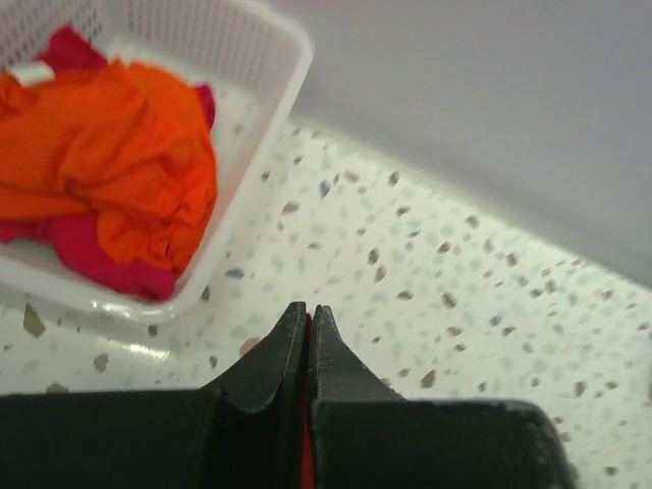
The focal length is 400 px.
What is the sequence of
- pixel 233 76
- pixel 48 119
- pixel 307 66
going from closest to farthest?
1. pixel 48 119
2. pixel 307 66
3. pixel 233 76

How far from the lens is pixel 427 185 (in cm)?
55.2

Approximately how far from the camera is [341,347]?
0.332 feet

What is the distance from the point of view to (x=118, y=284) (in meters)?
0.327

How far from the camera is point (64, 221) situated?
1.103 ft

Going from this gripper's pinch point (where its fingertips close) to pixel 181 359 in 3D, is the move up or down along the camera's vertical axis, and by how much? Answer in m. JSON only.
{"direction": "down", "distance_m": 0.083}

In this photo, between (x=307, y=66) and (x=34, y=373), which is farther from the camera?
(x=307, y=66)

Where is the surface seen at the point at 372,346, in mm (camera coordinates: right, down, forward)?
(45, 112, 448)

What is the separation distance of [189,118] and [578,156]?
0.454 meters

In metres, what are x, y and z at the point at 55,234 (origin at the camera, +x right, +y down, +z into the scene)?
(-0.233, -0.011, 0.330)

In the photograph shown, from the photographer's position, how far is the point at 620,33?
35.2 centimetres

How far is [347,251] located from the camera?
47.8 cm

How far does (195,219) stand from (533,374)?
0.450 metres

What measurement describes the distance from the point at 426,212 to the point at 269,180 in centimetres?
21.3

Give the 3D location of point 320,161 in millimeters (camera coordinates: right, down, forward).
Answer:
(-16, -110, 508)

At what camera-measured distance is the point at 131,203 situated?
0.347m

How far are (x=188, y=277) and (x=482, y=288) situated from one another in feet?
1.239

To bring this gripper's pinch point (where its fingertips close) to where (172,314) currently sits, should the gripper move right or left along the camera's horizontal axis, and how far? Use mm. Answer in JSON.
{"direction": "left", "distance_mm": 111}

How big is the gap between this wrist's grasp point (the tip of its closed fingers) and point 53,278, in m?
0.227

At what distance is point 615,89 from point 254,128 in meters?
0.388

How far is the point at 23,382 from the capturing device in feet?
1.098

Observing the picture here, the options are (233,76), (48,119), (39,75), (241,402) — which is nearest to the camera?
(241,402)

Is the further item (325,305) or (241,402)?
(325,305)

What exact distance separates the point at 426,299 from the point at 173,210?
1.006 feet

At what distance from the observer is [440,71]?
433mm

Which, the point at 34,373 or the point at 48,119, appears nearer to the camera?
the point at 48,119

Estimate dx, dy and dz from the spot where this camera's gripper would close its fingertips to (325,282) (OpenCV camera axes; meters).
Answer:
(0.000, 0.016, 0.307)
